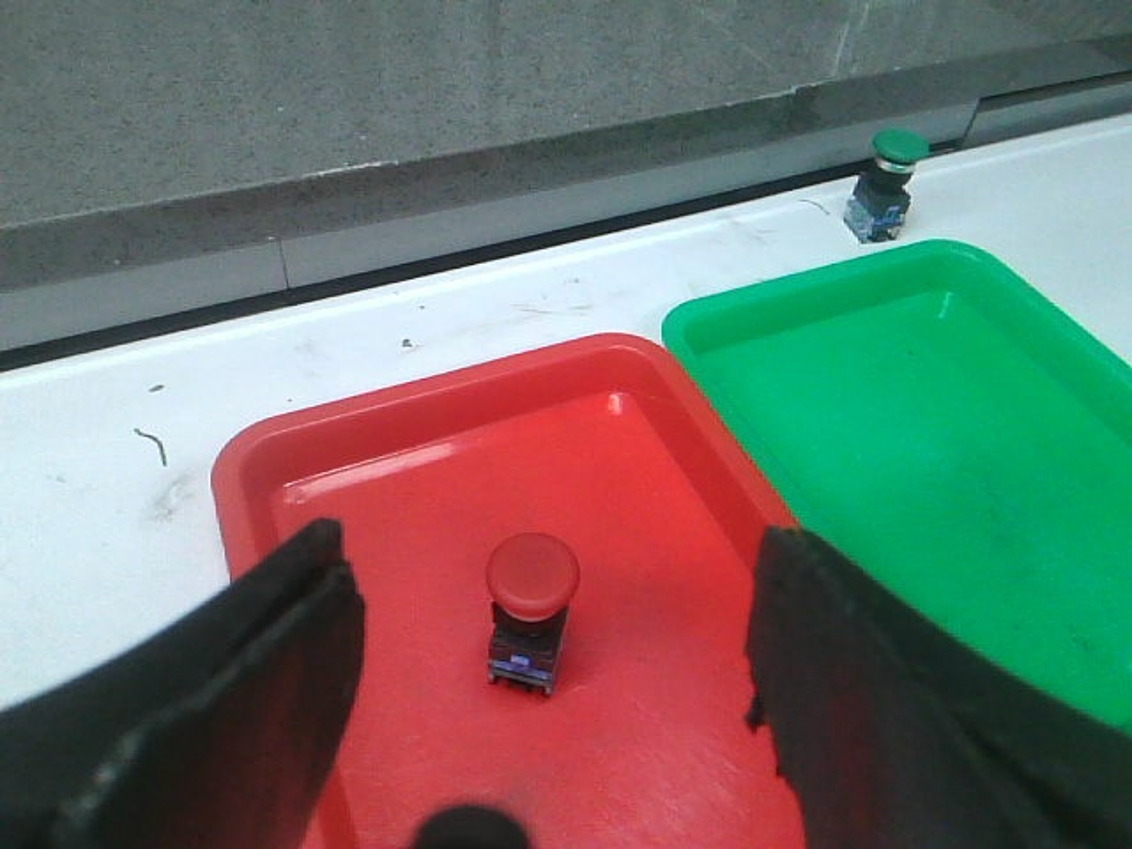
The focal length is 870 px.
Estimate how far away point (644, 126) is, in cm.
58.0
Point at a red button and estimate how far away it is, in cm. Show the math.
Pixel: (533, 566)
Endpoints: (501, 543), (563, 606)
Size in pixels = √((563 - 501)² + (606 - 543)²) = 88 px
Physical size ≈ 3.7 cm
Distance from the camera = focal length × physical size / size in pixels = 870 × 3.7 / 88 = 36.6 cm
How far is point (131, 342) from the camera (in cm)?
53.7
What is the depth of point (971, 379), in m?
0.55
